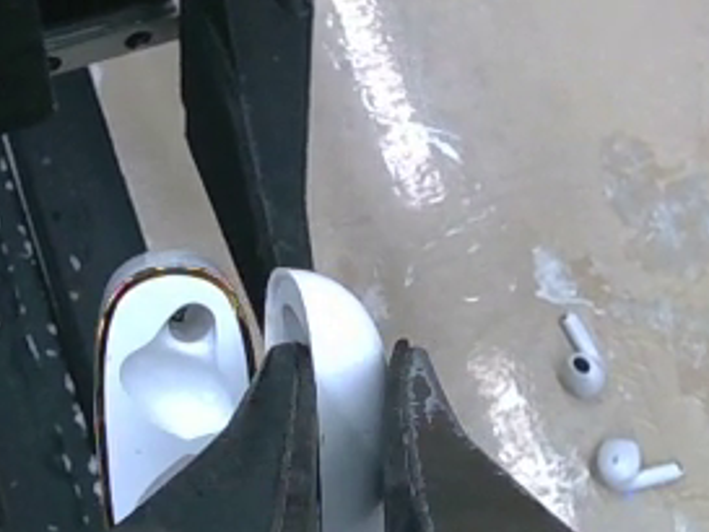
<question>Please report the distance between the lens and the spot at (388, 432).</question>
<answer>10.9 cm.</answer>
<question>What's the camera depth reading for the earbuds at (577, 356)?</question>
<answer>36.6 cm.</answer>
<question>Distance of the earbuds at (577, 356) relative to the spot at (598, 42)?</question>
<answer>13.0 cm.</answer>
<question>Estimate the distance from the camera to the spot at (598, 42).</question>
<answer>40.7 cm.</answer>
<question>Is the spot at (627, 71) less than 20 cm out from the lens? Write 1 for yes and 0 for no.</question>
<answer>0</answer>
